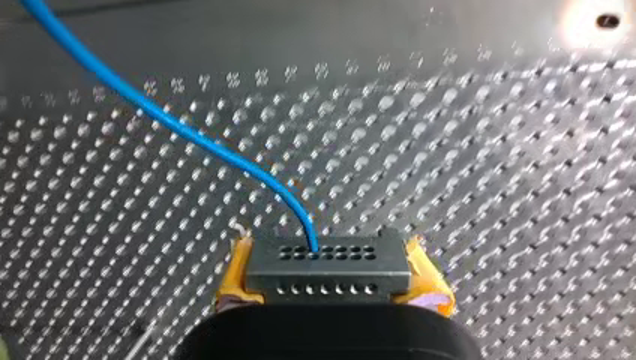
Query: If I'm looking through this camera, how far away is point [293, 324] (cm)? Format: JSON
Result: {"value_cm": 8.5}
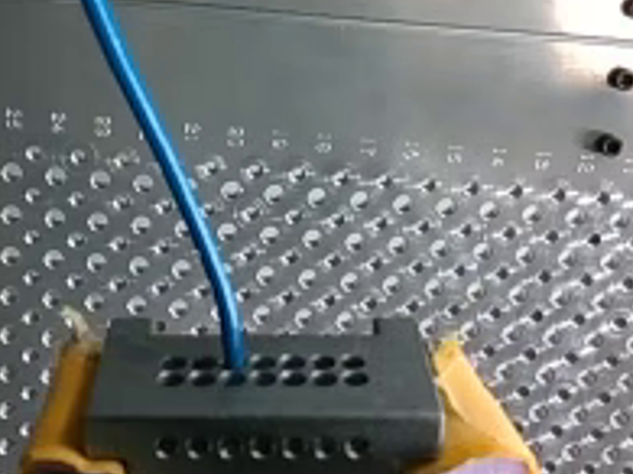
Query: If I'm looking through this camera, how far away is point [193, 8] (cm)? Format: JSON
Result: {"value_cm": 41.9}
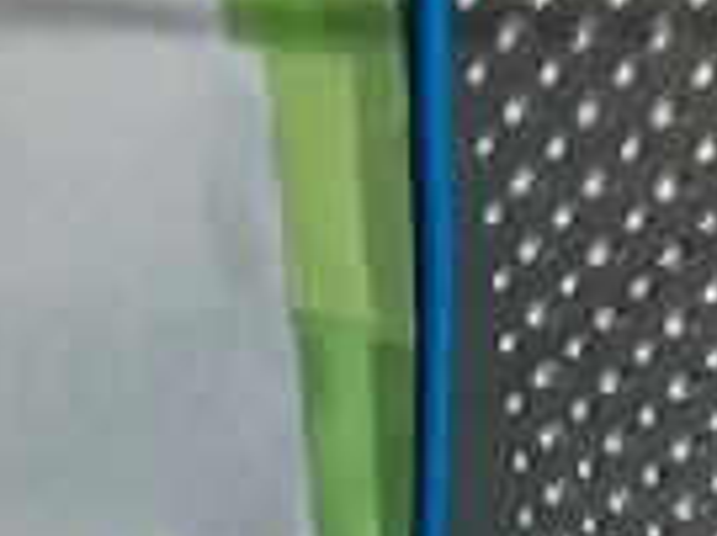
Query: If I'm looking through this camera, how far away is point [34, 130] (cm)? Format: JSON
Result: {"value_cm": 49.5}
